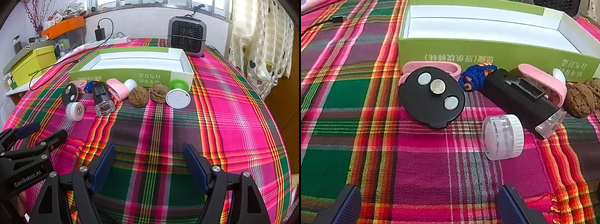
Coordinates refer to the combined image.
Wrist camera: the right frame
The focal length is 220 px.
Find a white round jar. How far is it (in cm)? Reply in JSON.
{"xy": [502, 136], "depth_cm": 11.8}
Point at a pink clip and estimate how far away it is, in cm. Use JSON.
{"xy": [542, 81], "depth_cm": 15.6}
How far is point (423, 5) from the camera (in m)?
0.268
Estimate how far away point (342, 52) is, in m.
0.225
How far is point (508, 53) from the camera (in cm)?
17.3
